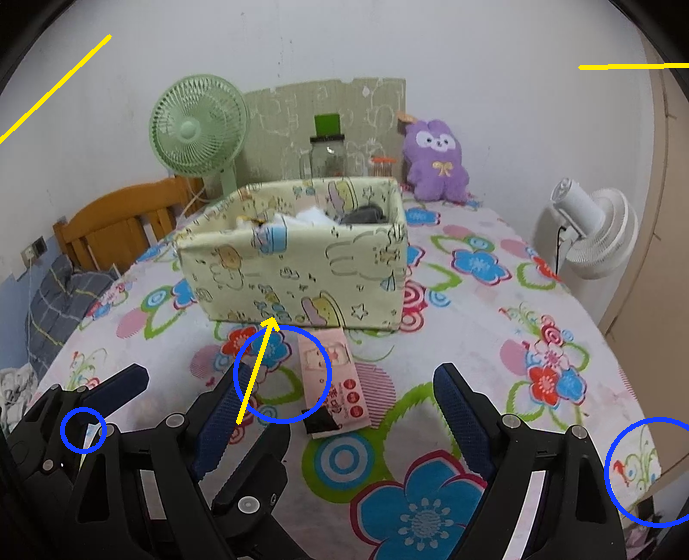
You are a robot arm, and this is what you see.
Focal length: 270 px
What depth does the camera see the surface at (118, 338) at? 24 cm
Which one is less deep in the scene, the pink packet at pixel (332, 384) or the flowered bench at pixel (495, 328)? The pink packet
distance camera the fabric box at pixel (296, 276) 20 cm
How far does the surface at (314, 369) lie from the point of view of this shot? 19 cm
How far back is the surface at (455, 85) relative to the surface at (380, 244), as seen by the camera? 28 cm
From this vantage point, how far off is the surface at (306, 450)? 15 cm
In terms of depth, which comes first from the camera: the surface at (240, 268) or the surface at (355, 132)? The surface at (240, 268)
